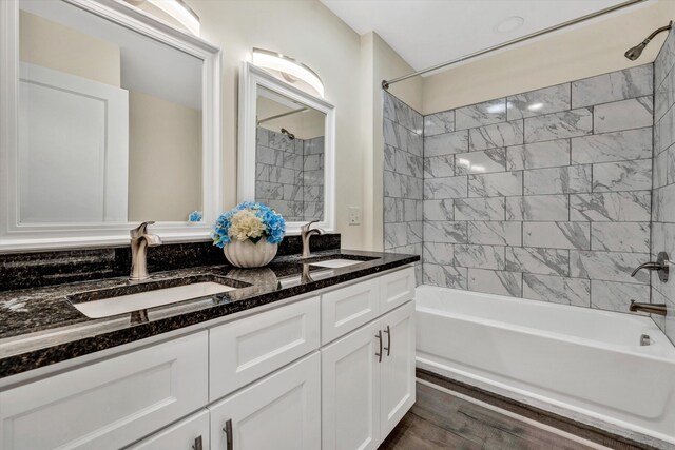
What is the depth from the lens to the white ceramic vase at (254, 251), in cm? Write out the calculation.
Edge pixels: (223, 252), (278, 250)
True size parallel to the image plane ~ 22.9 cm
Apparent size = sqrt((278 - 223)**2 + (252 - 250)**2) = 55 px
Focal length ~ 310 px
Depth = focal length * true size / apparent size = 310 * 22.9 / 55 = 129.1 cm
